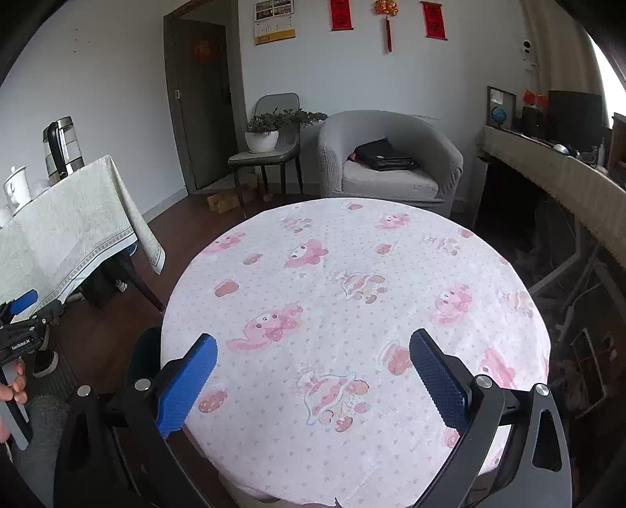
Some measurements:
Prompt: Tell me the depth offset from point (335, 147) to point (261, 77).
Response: 381 mm

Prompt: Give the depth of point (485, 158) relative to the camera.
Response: 1141 mm

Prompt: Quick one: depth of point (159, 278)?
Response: 1145 mm

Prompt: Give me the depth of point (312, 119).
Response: 1313 mm

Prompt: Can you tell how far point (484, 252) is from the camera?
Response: 308 mm

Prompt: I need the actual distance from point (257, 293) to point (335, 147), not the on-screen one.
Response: 911 mm

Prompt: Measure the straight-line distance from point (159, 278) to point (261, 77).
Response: 1553 mm

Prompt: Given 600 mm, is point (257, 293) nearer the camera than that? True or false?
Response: true

